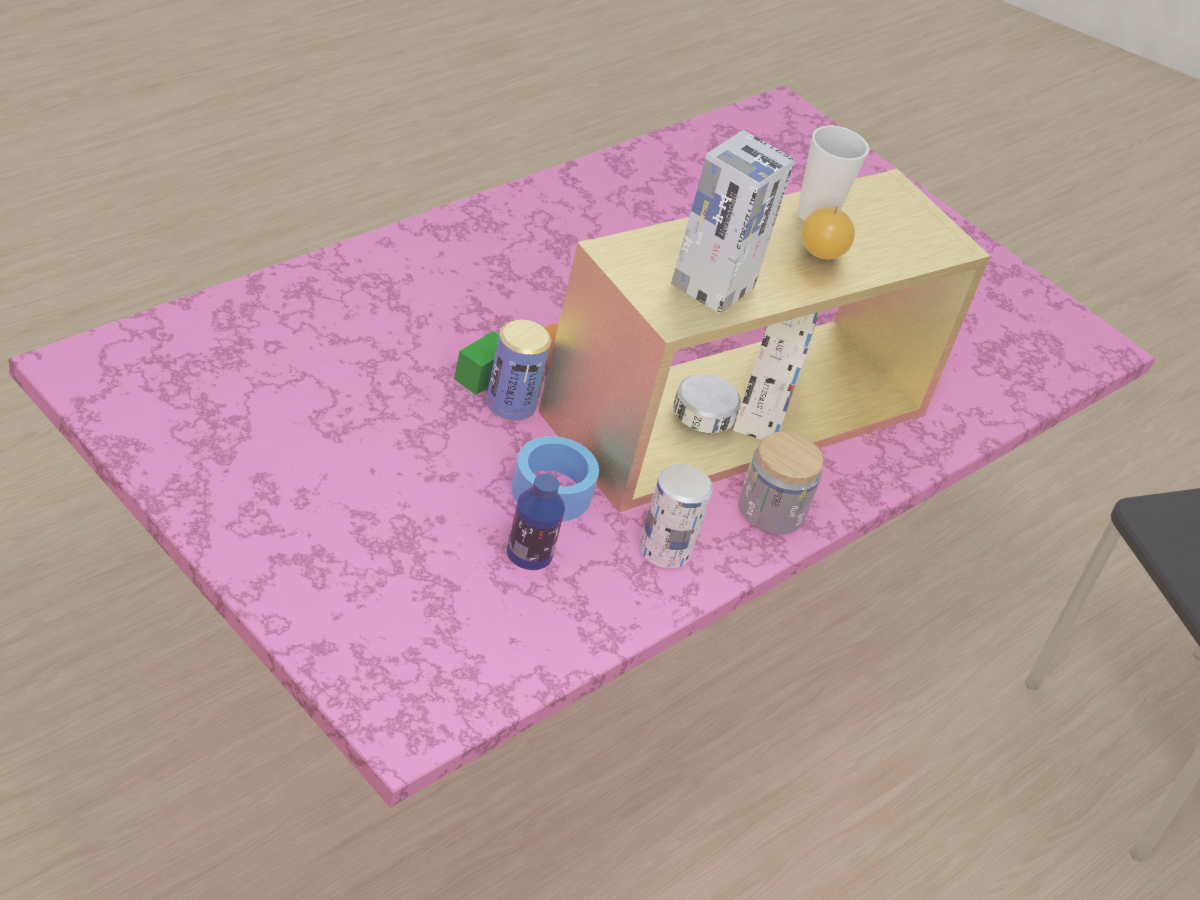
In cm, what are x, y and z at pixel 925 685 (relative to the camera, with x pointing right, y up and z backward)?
(58.8, -42.6, -348.0)

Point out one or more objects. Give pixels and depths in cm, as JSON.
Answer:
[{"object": "box", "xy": [731, 220], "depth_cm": 219.6}, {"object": "block", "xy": [477, 363], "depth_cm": 248.0}]

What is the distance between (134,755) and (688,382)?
114.6 centimetres

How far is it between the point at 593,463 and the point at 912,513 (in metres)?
1.560

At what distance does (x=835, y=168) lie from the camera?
237.4 centimetres

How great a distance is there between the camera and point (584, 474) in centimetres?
239.9

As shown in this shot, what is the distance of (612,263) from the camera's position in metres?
2.306

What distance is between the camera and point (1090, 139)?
16.412 ft

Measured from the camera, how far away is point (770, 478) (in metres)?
2.371

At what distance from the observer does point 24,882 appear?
111.87 inches

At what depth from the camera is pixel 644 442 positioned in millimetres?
2328

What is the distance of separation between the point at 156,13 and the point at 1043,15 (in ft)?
8.103

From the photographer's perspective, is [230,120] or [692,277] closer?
[692,277]

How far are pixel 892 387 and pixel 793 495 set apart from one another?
361mm

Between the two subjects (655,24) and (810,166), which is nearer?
(810,166)

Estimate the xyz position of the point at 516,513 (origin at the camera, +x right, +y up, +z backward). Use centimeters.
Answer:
(-9.8, -7.5, -226.6)

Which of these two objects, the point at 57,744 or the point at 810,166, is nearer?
the point at 810,166

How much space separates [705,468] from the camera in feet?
8.094
